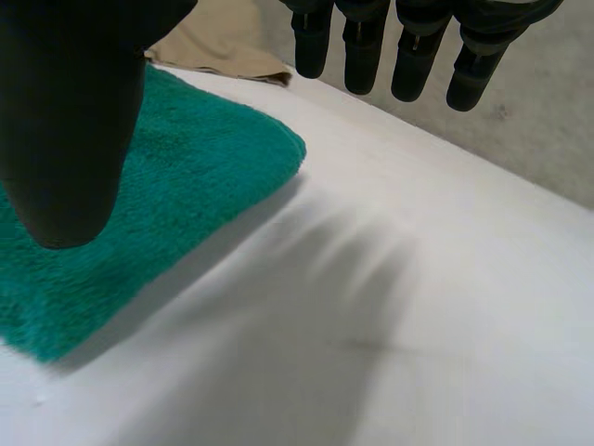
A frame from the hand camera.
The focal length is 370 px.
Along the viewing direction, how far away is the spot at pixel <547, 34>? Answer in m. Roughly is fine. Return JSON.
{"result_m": 0.50}
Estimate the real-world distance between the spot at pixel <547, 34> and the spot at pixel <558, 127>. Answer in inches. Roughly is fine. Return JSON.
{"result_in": 5}
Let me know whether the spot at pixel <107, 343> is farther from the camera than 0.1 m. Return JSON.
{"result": true}
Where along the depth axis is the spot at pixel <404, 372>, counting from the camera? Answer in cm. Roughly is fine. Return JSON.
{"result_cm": 18}
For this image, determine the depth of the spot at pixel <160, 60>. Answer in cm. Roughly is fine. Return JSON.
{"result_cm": 44}
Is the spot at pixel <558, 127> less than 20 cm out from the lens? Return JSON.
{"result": false}
